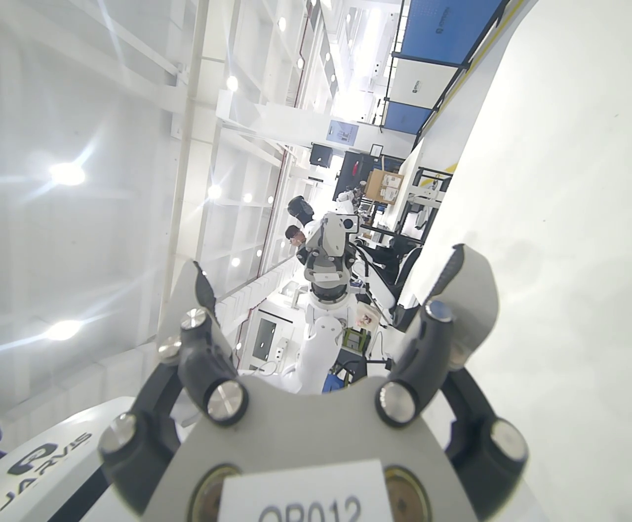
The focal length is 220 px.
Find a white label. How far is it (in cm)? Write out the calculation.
Pixel: (338, 492)
Edge pixels: (222, 490), (386, 490)
Size in pixels = 386 - 222 = 164 px
True size ≈ 3.6 cm
Depth = focal length · true size / size in pixels = 220 · 3.6 / 164 = 4.8 cm
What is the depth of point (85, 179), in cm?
250.1
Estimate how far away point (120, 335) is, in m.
3.379
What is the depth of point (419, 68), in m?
3.120
